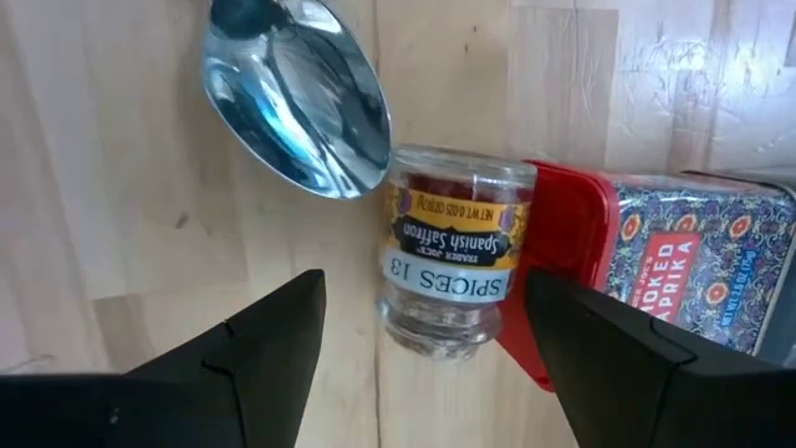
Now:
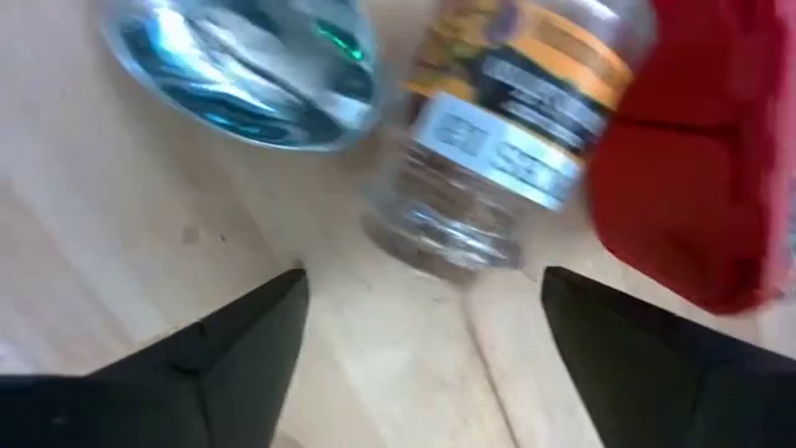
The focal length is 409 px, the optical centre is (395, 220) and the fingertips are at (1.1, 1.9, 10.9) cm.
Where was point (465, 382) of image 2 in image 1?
[357, 403]
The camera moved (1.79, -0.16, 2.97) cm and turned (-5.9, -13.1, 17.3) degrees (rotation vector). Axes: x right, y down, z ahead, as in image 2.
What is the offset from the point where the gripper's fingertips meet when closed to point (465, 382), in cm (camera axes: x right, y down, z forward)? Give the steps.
In image 1: (357, 403)
Lens distortion: small
Without the rotation = (357, 403) rotated by (5.9, 13.1, -17.3) degrees = (498, 347)
Disparity in y = 347 − 382 = -35 px
Pixels from centre = 347 − 220 = 127 px
Depth = (focal length × move down − pixels from centre × move ahead) ÷ disparity = (409 × (-0.16) − 127 × 2.97) ÷ (-35) = (-65.44 − 377.19) ÷ (-35) = -442.63 ÷ (-35) = 12.6 cm
Right of the camera = (x − centre x) × depth ÷ focal length = (465 − 395) × 12.6 ÷ 409 = 2.2 cm
Down from the camera = (y − centre y) × depth ÷ focal length = (382 − 220) × 12.6 ÷ 409 = 5.0 cm
From the fingertips = (right, down, depth) − fingertips = (2.2, 5.0, 12.6) − (1.1, 1.9, 10.9) = (1.1, 3.1, 1.7) cm
Between the fingers? no
